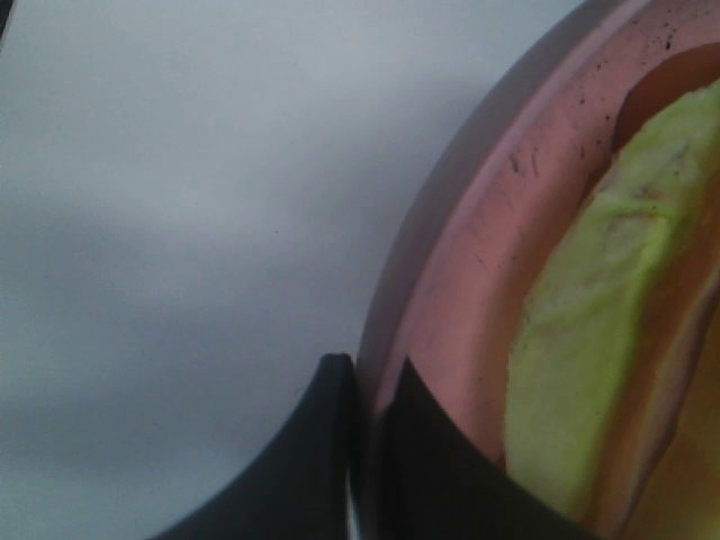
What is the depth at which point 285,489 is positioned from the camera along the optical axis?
0.069 metres

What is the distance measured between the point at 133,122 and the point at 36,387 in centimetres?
10.0

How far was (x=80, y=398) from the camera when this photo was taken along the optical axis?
0.208 meters

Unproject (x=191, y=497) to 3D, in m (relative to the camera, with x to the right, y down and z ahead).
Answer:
(-0.071, 0.106, 0.240)

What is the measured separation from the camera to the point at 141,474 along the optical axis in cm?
22.6

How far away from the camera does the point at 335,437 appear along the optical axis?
8.4cm

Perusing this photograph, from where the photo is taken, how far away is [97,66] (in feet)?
0.602

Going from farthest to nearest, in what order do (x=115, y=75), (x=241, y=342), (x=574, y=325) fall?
(x=241, y=342) → (x=115, y=75) → (x=574, y=325)

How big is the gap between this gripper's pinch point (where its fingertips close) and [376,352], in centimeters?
2.8

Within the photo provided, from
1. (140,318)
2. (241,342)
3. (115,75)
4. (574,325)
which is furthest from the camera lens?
(241,342)

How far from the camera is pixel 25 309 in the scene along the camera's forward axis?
19.4cm

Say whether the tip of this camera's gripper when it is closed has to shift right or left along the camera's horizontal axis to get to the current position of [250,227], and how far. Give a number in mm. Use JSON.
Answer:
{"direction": "left", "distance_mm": 43}

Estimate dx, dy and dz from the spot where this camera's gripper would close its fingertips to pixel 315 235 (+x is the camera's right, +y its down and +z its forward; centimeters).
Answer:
(-1.9, -3.7, 11.1)

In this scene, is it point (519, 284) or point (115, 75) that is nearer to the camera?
point (519, 284)

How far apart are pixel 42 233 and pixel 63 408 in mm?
65

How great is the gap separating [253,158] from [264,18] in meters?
0.049

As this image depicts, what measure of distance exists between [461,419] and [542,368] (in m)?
0.020

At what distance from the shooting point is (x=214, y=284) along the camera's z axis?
0.219m

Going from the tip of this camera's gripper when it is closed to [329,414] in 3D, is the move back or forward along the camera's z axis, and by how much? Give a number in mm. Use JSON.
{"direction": "back", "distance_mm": 31}

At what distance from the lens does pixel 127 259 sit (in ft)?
0.667

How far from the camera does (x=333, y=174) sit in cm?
22.7

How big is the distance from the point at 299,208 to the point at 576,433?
0.467 ft

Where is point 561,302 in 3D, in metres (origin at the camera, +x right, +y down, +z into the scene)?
(0.040, 0.011, 0.111)

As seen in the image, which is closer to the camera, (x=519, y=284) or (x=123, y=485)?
(x=519, y=284)

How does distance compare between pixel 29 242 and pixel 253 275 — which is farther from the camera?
pixel 253 275

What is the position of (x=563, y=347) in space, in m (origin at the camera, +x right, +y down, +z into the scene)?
(0.040, 0.019, 0.110)

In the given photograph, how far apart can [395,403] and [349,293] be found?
0.153m
